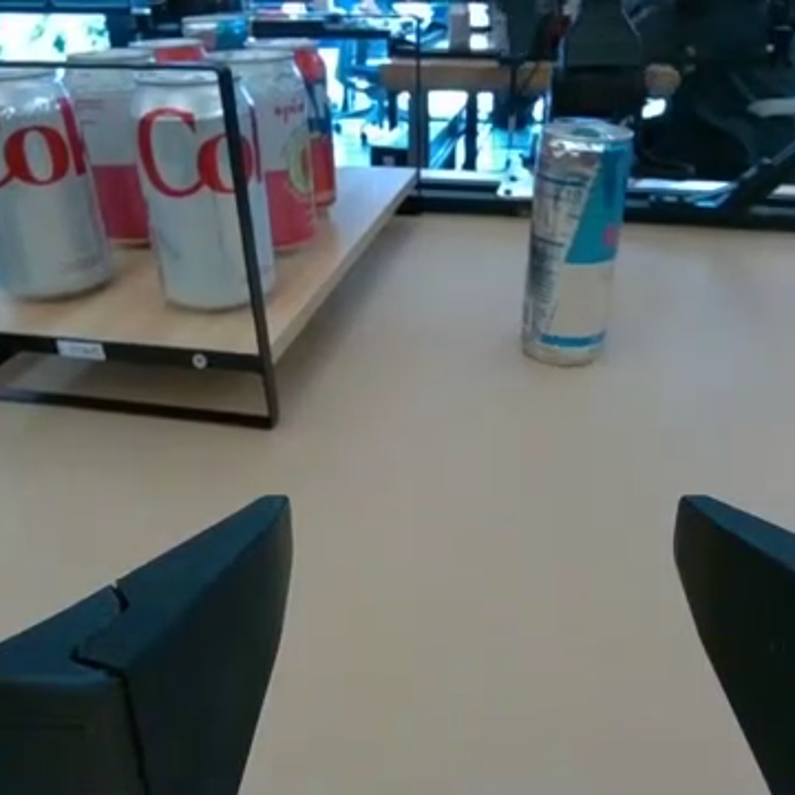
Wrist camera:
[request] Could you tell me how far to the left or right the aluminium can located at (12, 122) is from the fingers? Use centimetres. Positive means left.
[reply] 22.2
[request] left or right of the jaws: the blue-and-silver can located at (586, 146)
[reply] right
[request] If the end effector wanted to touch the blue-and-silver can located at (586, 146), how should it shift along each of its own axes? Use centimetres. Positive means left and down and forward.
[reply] -8.0, -5.5, 31.6
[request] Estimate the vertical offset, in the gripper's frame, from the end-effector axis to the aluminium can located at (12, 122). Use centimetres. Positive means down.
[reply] -6.8
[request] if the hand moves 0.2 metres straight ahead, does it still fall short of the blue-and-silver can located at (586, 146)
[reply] yes
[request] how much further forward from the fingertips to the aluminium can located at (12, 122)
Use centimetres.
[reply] 29.7
